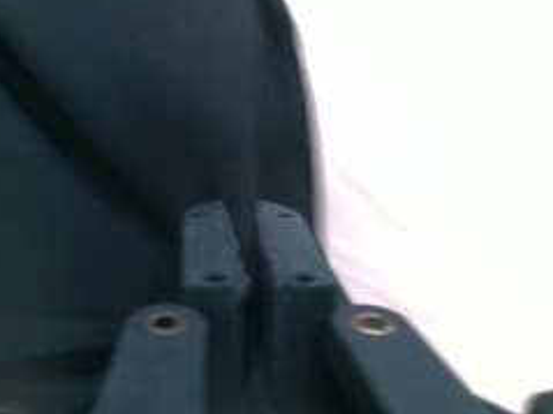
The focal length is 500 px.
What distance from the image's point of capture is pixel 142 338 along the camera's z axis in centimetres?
6.4

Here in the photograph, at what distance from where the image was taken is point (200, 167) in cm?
16.0

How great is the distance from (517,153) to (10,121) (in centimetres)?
20.7

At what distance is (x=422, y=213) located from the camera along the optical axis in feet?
0.670

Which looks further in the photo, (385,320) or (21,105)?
(21,105)

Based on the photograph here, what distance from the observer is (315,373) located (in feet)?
0.260

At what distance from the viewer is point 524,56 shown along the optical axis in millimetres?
269

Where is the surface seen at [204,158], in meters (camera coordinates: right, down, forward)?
(-0.023, -0.016, 0.160)

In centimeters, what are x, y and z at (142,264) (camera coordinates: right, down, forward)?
(-4.4, 1.9, 16.0)

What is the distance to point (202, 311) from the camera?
76 millimetres

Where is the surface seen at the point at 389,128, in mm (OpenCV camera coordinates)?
(47, -34, 228)

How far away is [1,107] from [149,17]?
0.221 feet

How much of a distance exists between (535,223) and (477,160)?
0.033m

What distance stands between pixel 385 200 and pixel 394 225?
12mm

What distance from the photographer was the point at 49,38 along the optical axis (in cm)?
18.0

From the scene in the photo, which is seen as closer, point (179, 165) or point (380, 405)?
point (380, 405)

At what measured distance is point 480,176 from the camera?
220 millimetres

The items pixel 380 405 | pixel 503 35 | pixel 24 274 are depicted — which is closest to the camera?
pixel 380 405

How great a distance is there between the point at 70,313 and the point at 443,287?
0.417ft

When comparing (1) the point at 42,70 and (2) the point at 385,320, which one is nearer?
(2) the point at 385,320

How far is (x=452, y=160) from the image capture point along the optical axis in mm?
222

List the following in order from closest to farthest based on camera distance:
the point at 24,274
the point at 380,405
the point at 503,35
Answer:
the point at 380,405 < the point at 24,274 < the point at 503,35

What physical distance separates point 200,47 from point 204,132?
41mm
